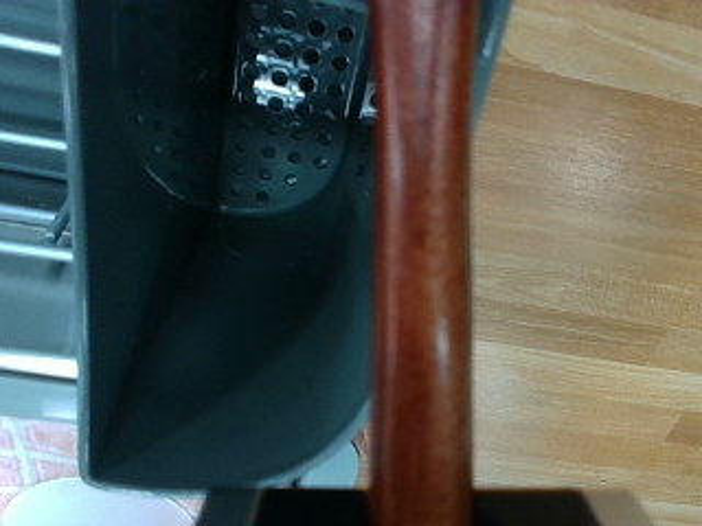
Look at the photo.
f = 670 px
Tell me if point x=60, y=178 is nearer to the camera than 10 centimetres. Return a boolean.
false

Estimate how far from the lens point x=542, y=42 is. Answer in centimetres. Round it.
25 centimetres, roughly.

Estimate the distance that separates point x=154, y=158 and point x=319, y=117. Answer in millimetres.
It's about 74 millimetres.

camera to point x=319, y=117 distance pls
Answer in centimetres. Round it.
Its depth is about 20 centimetres.

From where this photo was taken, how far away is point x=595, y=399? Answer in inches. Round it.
It's 14 inches away.

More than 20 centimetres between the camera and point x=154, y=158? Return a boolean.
false

